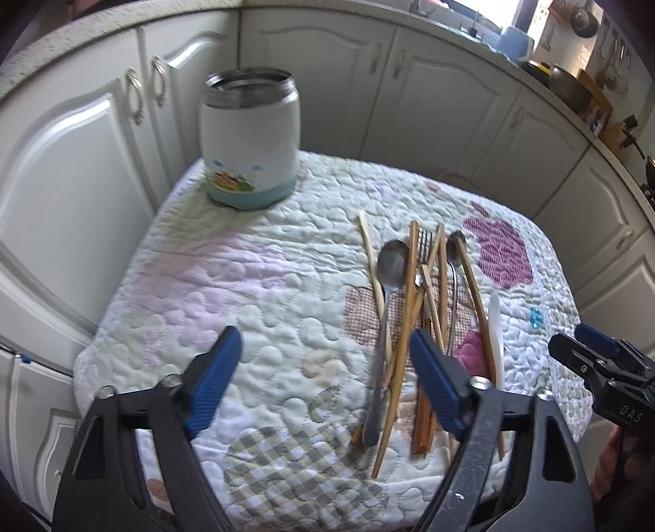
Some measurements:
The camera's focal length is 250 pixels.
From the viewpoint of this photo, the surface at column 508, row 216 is 0.320 m away.
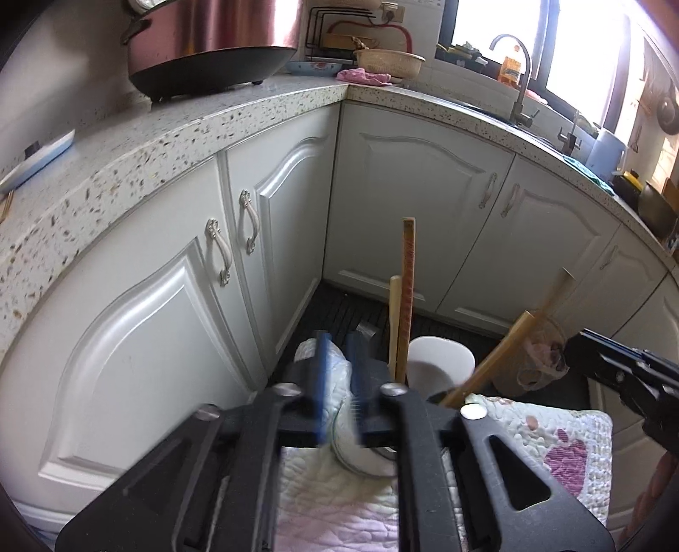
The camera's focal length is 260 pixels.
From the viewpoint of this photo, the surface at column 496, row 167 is 0.522 m away.
